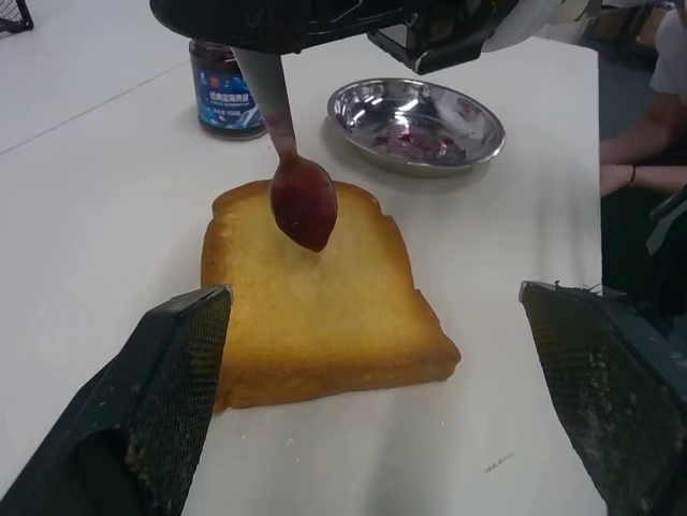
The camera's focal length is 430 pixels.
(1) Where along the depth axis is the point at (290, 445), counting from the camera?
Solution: Approx. 17.0 cm
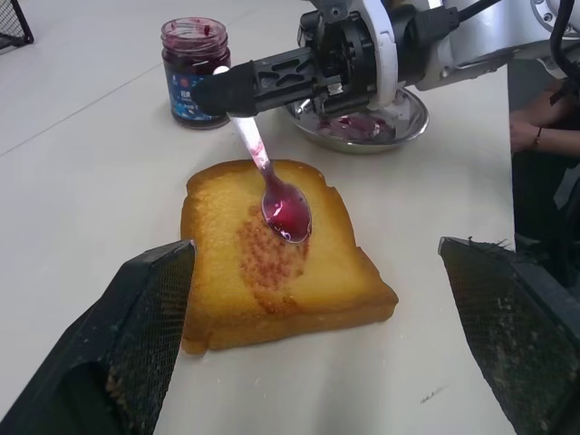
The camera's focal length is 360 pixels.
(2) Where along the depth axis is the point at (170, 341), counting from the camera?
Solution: Approx. 7.9 cm
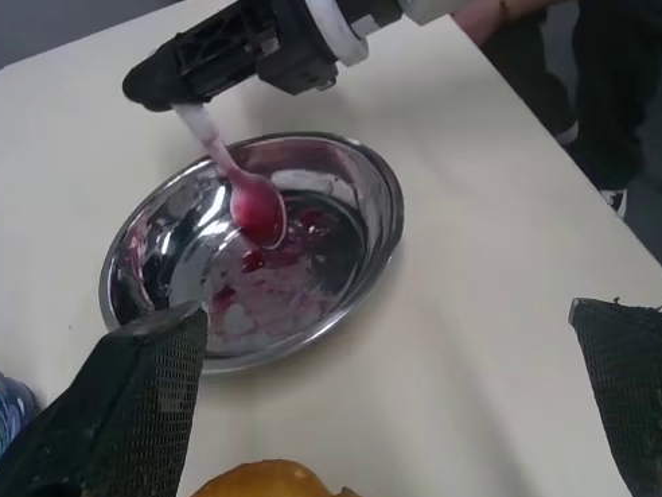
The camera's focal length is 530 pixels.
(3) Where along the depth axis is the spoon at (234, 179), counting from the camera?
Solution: Approx. 25.3 cm
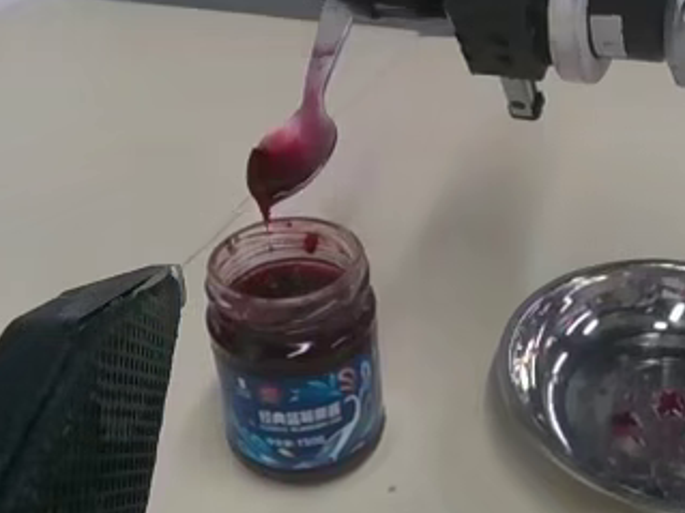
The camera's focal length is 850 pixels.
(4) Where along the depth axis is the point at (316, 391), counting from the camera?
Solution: Approx. 26.8 cm
